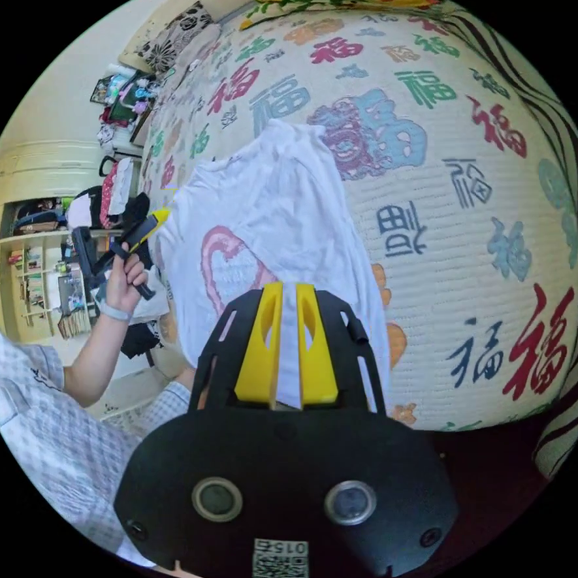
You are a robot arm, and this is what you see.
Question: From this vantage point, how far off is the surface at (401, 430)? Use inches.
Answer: 1.7 inches.

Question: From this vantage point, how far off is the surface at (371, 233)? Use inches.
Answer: 8.1 inches.

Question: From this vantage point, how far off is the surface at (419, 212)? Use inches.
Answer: 6.9 inches.

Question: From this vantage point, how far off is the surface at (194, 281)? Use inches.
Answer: 16.1 inches.

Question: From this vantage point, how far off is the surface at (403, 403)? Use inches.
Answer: 8.0 inches.

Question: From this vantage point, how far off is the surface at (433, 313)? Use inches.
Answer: 7.1 inches.

